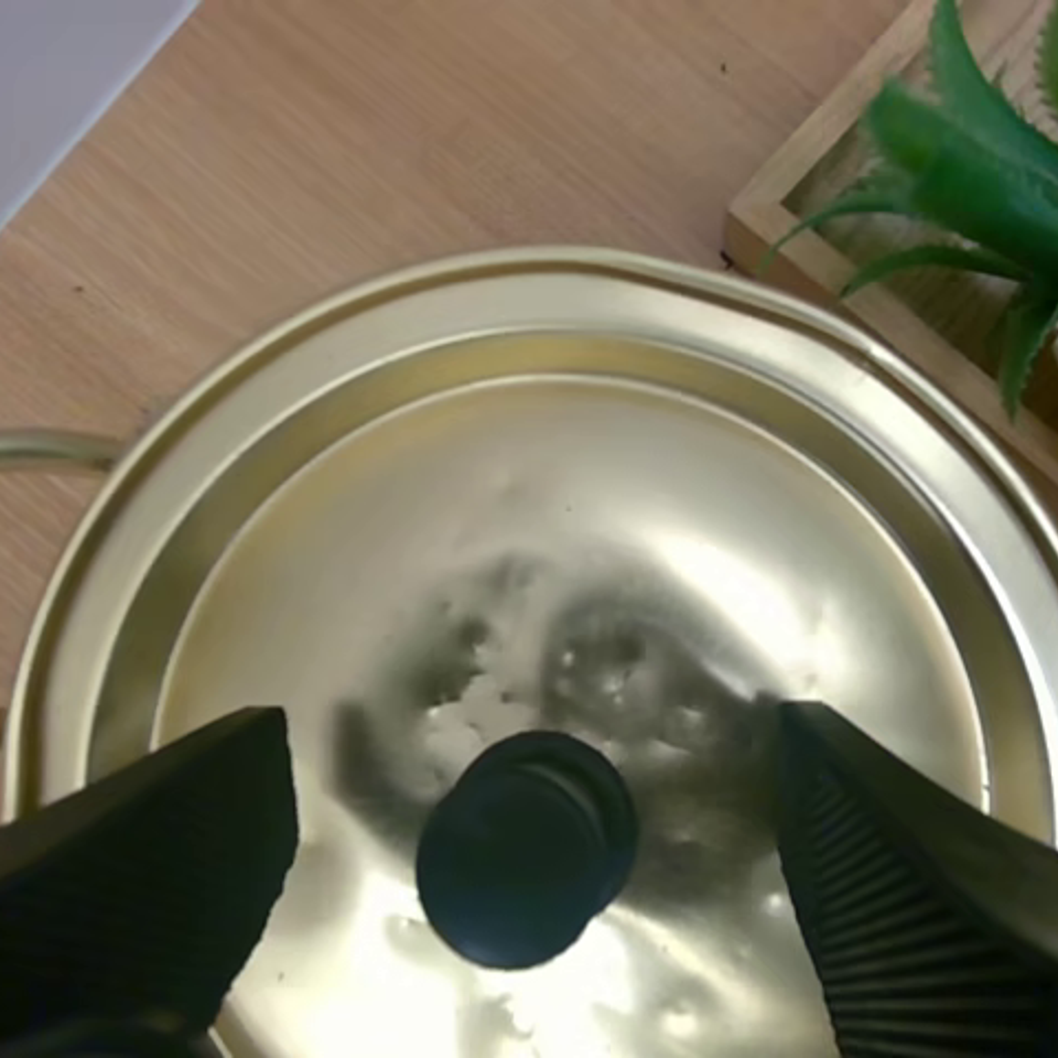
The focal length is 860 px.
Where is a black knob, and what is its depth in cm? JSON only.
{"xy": [527, 847], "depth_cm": 10.1}
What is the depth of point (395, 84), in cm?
21.5
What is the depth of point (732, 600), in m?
0.128
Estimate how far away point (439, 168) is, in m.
0.213
